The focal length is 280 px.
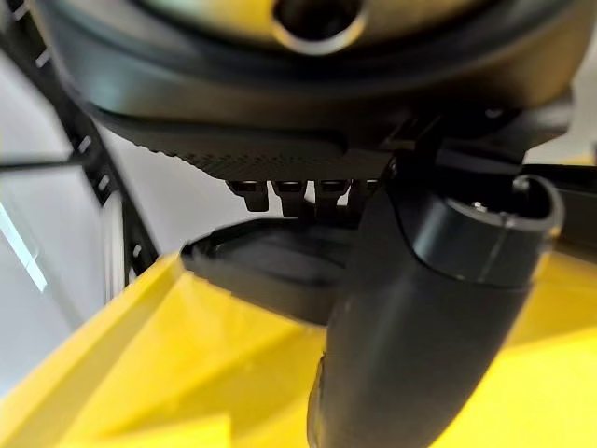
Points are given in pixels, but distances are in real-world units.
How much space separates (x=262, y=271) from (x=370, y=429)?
0.067 metres

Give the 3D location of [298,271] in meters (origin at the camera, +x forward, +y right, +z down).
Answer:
(0.114, -0.006, 0.014)

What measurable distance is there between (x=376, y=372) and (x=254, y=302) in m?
0.074

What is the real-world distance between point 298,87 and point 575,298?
21.0 centimetres

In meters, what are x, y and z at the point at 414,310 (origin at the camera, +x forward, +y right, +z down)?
(0.055, 0.020, 0.014)

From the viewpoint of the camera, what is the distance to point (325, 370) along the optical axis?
0.079m

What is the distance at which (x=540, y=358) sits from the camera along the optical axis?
6.06 inches

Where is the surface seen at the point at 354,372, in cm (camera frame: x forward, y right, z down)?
(6.7, 1.0, 3.2)

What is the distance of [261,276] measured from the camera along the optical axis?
116mm

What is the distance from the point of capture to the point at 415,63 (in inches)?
1.74

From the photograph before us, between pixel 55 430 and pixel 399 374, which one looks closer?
pixel 399 374

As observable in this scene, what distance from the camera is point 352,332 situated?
6.7 cm

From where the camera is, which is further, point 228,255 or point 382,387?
point 228,255

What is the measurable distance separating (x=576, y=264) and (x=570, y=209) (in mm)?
34

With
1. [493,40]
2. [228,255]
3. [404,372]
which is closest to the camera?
[493,40]

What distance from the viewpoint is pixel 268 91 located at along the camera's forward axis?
4.9 cm

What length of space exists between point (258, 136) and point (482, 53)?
41mm

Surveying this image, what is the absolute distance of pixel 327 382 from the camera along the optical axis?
0.077 m

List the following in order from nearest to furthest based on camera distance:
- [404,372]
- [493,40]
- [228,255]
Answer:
[493,40] → [404,372] → [228,255]

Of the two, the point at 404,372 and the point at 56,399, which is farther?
the point at 56,399

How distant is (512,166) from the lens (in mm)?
54

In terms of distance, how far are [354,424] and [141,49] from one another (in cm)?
9.3

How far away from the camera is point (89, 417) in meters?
0.138
